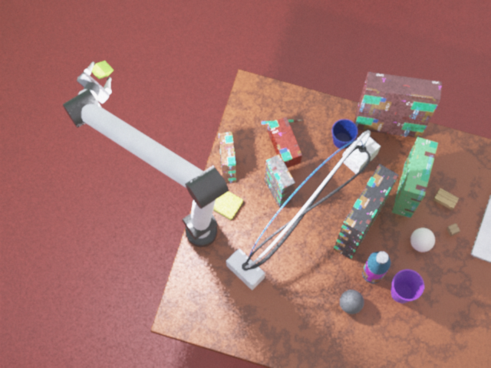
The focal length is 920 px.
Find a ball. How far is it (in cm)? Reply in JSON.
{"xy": [351, 301], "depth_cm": 248.6}
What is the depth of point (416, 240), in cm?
254.9
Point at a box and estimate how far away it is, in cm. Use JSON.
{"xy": [365, 211], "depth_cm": 234.0}
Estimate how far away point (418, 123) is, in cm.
260.7
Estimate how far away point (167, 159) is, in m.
2.088
